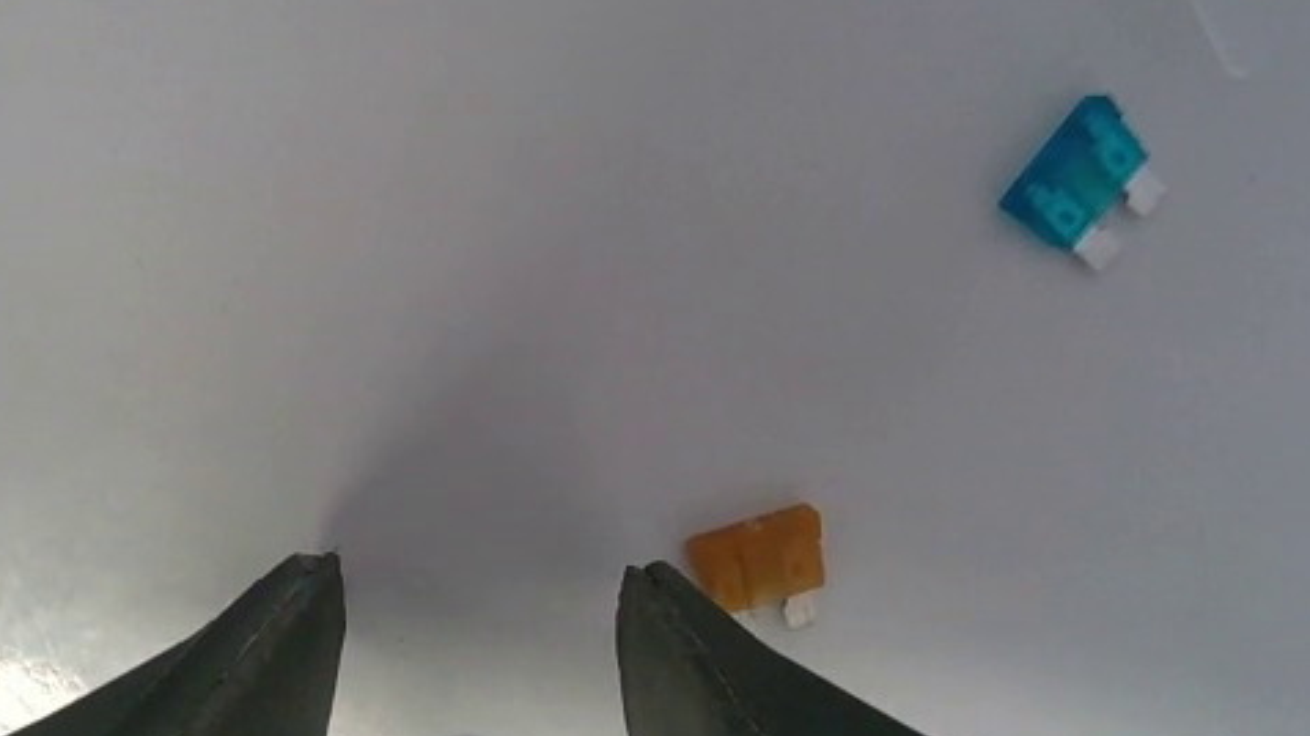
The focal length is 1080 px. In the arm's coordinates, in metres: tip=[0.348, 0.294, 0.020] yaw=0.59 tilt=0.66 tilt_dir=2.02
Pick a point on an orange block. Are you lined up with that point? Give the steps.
Orange block: at (762, 561)
Spot straight below the gripper: (454, 562)
Gap right in the image ≈ 0.045 m
Gap up in the image ≈ 0.000 m
Image right, in the arm's axes = (cos(yaw), sin(yaw)) = (cos(0.59), sin(0.59)) = (0.831, 0.556)
Image up, in the arm's axes = (-sin(yaw), cos(yaw)) = (-0.556, 0.831)
Move = gap right × image right + gap up × image up = 0.045 × (0.831, 0.556) + 0.000 × (-0.556, 0.831) = (0.037, 0.025) m
Target = tip + move = (0.348, 0.294) + (0.037, 0.025) = (0.385, 0.319) m
Length of the move = √(0.037² + 0.025²) = 0.045 m
Lined up (within 0.02 m)? 0.045 ≥ 0.02, so no
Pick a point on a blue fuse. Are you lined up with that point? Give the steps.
Blue fuse: at (1086, 171)
Spot straight below the gripper: (454, 562)
Gap right in the image ≈ 0.089 m
Gap up in the image ≈ 0.056 m
Image right, in the arm's axes = (cos(yaw), sin(yaw)) = (cos(0.59), sin(0.59)) = (0.831, 0.556)
Image up, in the arm's axes = (-sin(yaw), cos(yaw)) = (-0.556, 0.831)
Move = gap right × image right + gap up × image up = 0.089 × (0.831, 0.556) + 0.056 × (-0.556, 0.831) = (0.043, 0.096) m
Target = tip + move = (0.348, 0.294) + (0.043, 0.096) = (0.391, 0.390) m
Length of the move = √(0.043² + 0.096²) = 0.105 m
Lined up (within 0.02 m)? 0.105 ≥ 0.02, so no
